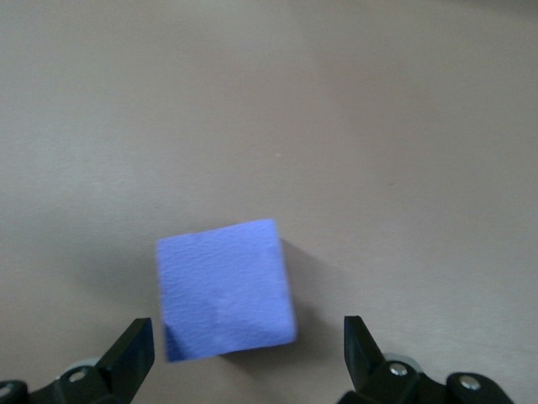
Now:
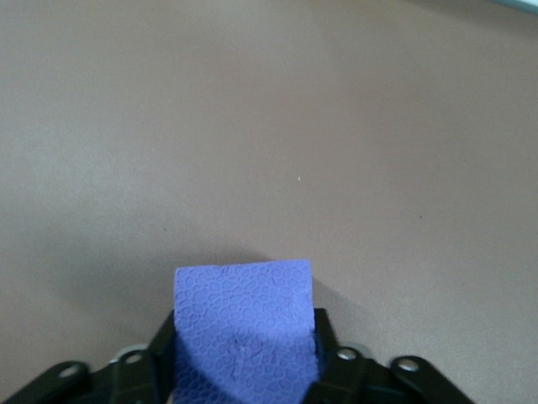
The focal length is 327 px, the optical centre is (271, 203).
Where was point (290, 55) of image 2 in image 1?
[267, 42]
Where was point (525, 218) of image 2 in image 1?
[487, 181]
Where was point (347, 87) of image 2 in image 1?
[321, 69]
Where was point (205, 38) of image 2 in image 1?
[187, 29]
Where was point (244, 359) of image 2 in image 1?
[222, 309]
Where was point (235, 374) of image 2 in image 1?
[216, 322]
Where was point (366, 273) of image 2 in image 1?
[341, 238]
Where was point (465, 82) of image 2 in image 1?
[431, 58]
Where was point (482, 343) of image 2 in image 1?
[446, 295]
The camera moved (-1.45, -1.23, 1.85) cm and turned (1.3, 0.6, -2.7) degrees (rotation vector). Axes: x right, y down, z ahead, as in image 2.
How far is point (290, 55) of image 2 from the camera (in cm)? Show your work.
Same point in image 1: (267, 42)
Lens distortion: small
With the camera's turn undone = (267, 42) rotated by (-1.3, -0.6, 2.7) degrees = (271, 51)
Parallax in x = 271 - 290 = -19 px
Pixels from centre = 271 - 271 = 0 px
Depth = (focal length * move right - pixels from centre * move ahead) / parallax = (327 * (-1.45) - 0 * 1.85) / (-19) = (-474.15 - 0) / (-19) = -474.15 / (-19) = 25.0 cm
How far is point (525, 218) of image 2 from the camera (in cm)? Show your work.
Same point in image 1: (487, 181)
Lens distortion: small
With the camera's turn undone = (487, 181) rotated by (-1.3, -0.6, 2.7) degrees = (483, 199)
Parallax in x = 483 - 525 = -42 px
Pixels from centre = 483 - 271 = 212 px
Depth = (focal length * move right - pixels from centre * move ahead) / parallax = (327 * (-1.45) - 212 * 1.85) / (-42) = (-474.15 - 392.2) / (-42) = -866.35 / (-42) = 20.6 cm
